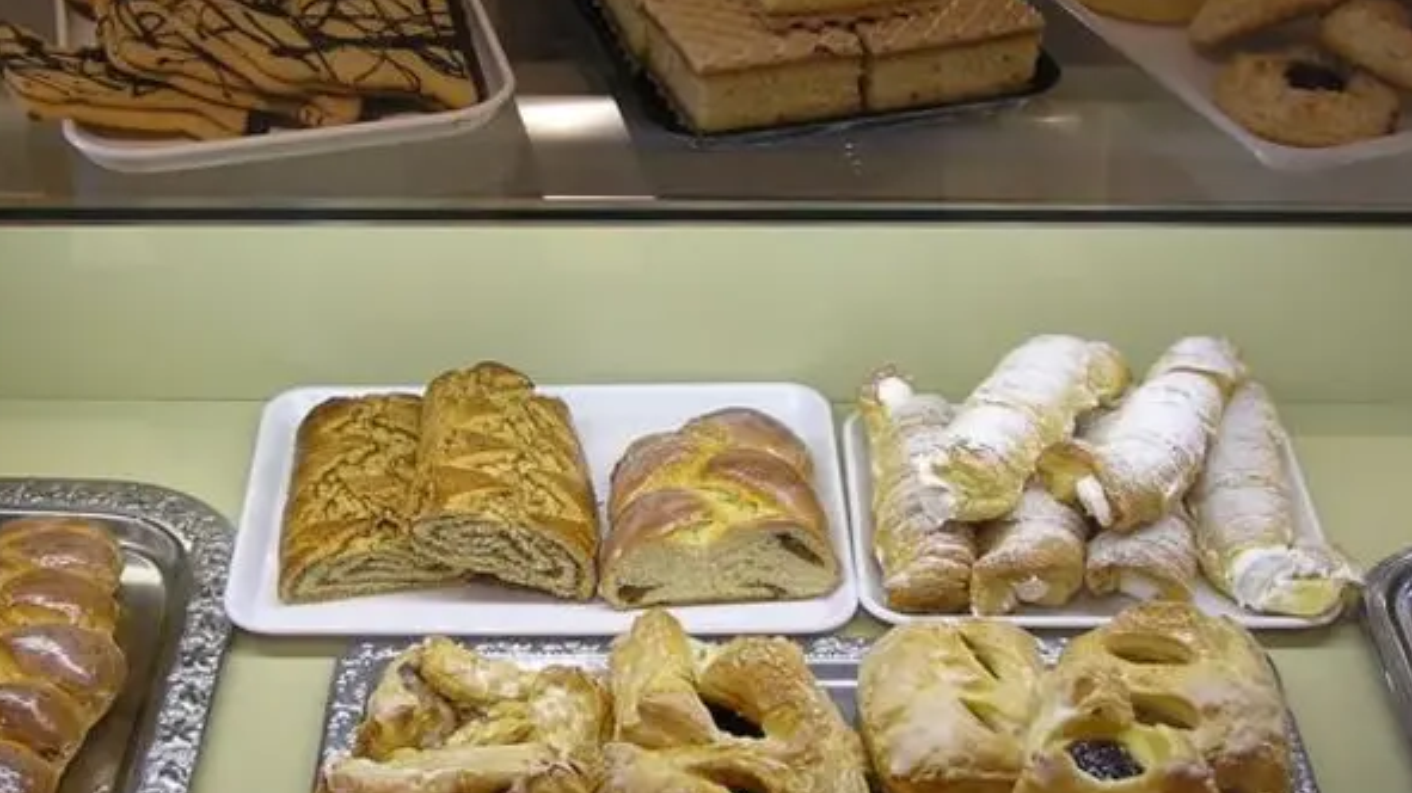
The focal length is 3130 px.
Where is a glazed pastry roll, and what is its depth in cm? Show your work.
Location: (909, 502)
Opposite edges: (887, 371), (932, 612)
Span in pixels = sqrt((932 - 887)^2 + (612 - 371)^2) = 245 px
True span: about 9.5 cm
Depth = focal length * true span / span in pixels = 3130 * 9.5 / 245 = 121.4 cm
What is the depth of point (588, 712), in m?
1.128
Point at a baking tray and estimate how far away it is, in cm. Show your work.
Location: (514, 603)
Opposite edges: (237, 555), (839, 493)
Span in pixels = sqrt((839 - 237)^2 + (555 - 493)^2) = 605 px
True span: about 23.9 cm
Depth = focal length * true span / span in pixels = 3130 * 23.9 / 605 = 123.6 cm
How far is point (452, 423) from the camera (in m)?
1.237
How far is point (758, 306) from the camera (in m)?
1.301
